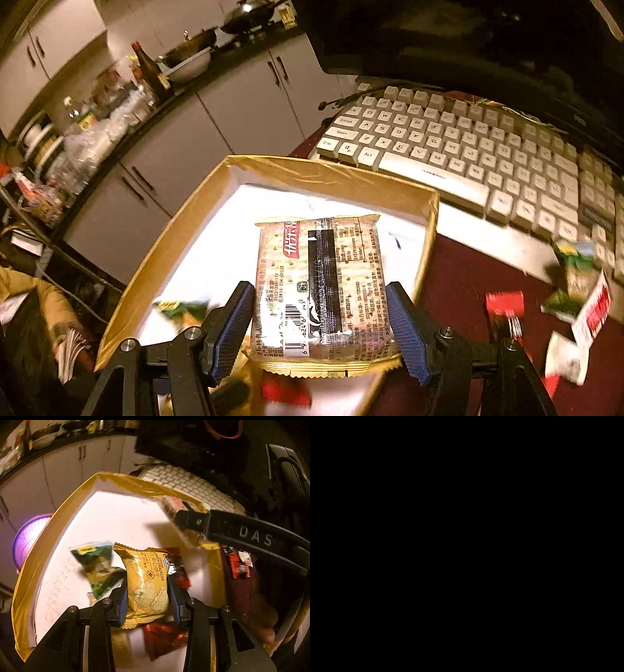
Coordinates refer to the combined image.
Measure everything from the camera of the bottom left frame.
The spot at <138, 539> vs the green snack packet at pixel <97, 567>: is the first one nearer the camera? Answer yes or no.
no
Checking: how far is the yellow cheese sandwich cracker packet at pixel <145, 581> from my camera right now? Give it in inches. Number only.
3.8
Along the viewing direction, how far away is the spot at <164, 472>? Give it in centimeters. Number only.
26.7
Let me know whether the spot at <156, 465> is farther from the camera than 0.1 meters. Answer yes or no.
yes
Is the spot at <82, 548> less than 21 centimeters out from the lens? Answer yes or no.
yes
